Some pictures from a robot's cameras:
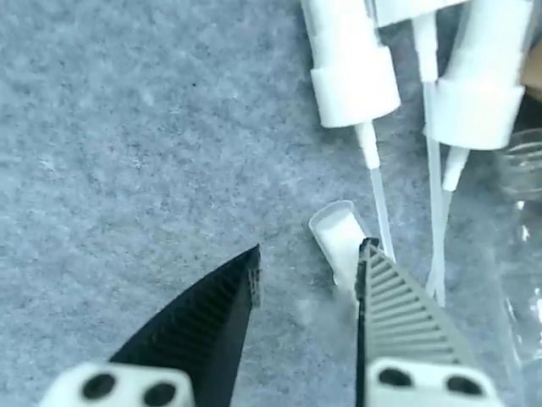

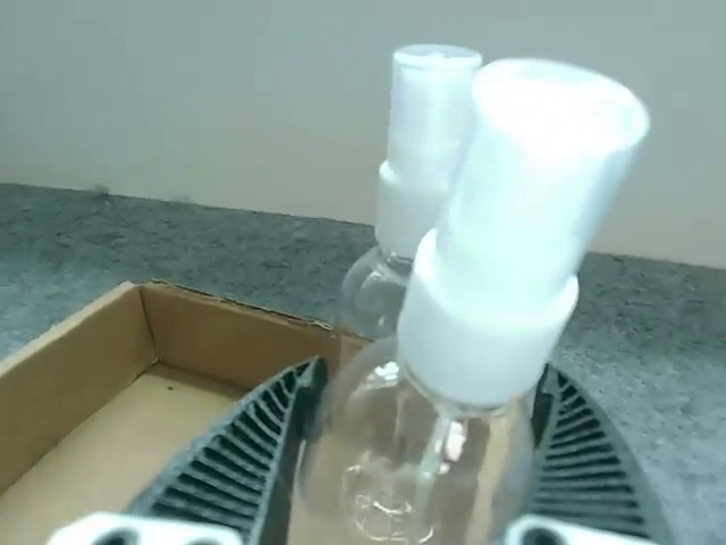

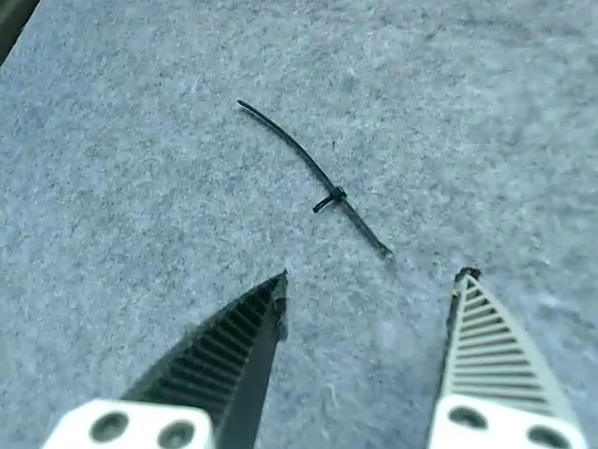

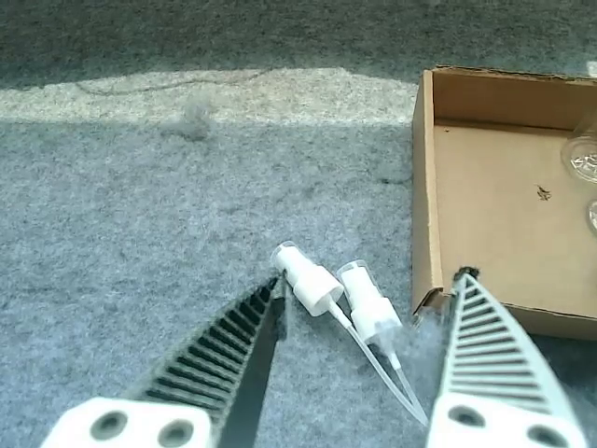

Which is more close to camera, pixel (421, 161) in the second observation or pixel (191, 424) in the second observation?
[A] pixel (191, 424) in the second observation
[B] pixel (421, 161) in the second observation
B
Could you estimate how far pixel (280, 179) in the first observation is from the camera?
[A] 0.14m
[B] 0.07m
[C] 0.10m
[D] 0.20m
A
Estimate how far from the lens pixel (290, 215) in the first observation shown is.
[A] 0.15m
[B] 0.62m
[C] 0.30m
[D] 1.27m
A
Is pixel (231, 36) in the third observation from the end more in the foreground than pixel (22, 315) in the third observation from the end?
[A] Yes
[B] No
B
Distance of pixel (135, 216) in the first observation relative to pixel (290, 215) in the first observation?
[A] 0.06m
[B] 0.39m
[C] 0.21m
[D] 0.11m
A
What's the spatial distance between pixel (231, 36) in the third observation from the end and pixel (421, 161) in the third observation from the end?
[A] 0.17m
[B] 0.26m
B
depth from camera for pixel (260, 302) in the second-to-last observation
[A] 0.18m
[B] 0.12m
B
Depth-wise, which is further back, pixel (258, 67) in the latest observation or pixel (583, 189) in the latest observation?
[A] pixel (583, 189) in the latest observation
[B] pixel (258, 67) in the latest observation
B
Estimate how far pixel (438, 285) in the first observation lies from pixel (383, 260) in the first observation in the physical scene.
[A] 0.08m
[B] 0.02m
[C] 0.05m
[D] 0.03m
C
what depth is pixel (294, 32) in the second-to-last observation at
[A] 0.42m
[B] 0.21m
B
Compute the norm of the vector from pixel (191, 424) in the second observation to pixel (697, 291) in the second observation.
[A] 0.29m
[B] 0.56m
A
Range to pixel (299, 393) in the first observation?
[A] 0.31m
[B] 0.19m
B
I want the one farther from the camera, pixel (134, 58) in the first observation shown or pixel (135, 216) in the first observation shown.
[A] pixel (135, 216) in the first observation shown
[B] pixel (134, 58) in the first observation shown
A
